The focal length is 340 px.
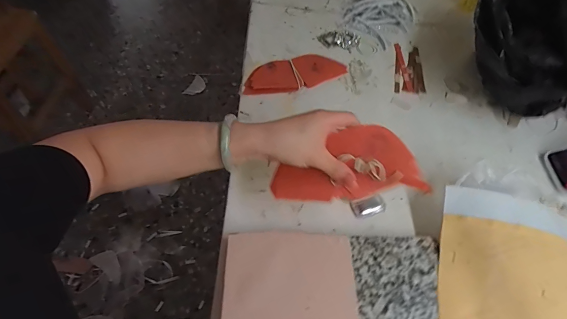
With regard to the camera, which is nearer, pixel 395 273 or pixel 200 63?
pixel 395 273

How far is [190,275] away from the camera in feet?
3.622

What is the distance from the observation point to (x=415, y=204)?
514 millimetres

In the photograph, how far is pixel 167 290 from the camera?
1075 millimetres

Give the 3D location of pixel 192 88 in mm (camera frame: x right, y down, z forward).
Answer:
(-431, -340, 1606)

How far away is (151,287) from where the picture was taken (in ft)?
3.533

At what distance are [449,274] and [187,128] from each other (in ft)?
1.212

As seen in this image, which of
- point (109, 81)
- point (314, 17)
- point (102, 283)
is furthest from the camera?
point (109, 81)

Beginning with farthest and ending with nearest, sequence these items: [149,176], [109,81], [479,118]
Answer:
[109,81], [479,118], [149,176]

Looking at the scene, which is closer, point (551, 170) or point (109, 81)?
point (551, 170)

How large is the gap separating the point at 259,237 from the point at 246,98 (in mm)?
270

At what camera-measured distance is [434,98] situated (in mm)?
635

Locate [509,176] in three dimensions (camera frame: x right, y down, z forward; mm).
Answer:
(315, 23, 470)

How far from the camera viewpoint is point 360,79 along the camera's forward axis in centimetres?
65.3

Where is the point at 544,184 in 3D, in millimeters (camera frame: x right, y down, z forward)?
(422, 40, 545)

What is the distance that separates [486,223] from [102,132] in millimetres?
481

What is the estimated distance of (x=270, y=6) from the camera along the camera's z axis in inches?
29.81

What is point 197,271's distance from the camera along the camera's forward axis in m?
1.111

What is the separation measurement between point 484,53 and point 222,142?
0.468m

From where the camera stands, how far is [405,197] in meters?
0.513

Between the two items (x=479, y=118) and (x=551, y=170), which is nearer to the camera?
(x=551, y=170)

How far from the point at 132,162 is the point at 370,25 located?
0.608 m

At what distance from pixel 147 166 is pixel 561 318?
1.694ft
